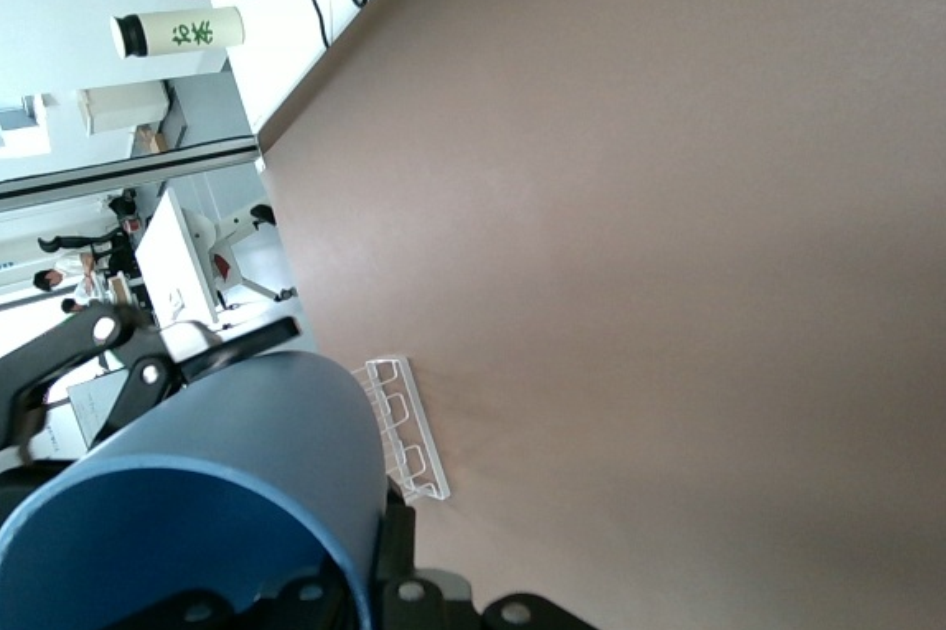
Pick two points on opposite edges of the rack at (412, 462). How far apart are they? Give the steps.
True span ≈ 24.1 cm
Edge pixels: (377, 358), (425, 495)
Apparent span = √((425 - 377)² + (495 - 358)²) = 145 px
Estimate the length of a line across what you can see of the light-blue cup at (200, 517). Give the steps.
True span ≈ 7.1 cm
Edge pixels: (20, 504), (375, 531)
Apparent span = √((375 - 20)² + (531 - 504)²) = 356 px
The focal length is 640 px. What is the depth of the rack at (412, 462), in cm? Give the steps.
Depth = focal length × true span / apparent span = 640 × 24.1 / 145 = 106.4 cm
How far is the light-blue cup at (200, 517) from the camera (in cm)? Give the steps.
Depth = focal length × true span / apparent span = 640 × 7.1 / 356 = 12.8 cm
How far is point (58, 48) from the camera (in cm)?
225.2
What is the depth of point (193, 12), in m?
1.07
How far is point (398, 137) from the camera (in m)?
0.80
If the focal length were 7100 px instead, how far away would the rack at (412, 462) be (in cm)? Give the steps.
Depth = focal length × true span / apparent span = 7100 × 24.1 / 145 = 1180.1 cm
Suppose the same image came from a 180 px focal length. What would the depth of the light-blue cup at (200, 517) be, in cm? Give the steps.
Depth = focal length × true span / apparent span = 180 × 7.1 / 356 = 3.6 cm
